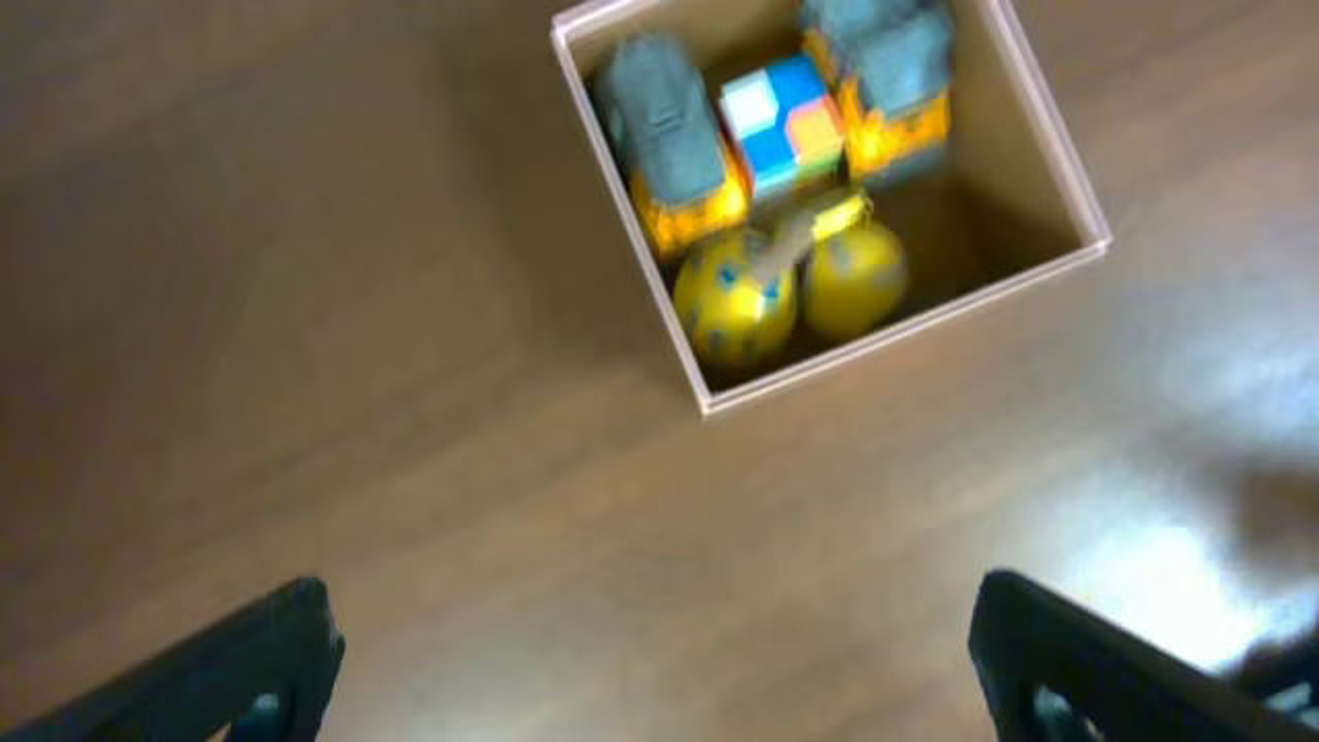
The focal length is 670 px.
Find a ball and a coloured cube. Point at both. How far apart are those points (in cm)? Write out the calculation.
Ball: at (734, 310), depth ≈ 32.9 cm
Coloured cube: at (775, 104), depth ≈ 34.2 cm
Difference across the image ≈ 10.9 cm
Depth difference = 34.2 - 32.9 = 1.3 cm
Total distance = √(difference across the image² + depth difference²) = √(10.9² + 1.3²) = 11.0 cm
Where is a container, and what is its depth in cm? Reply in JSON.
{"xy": [996, 219], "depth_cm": 35.4}
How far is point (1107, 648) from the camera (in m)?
0.069
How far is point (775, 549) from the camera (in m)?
0.389
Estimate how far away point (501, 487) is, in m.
0.400
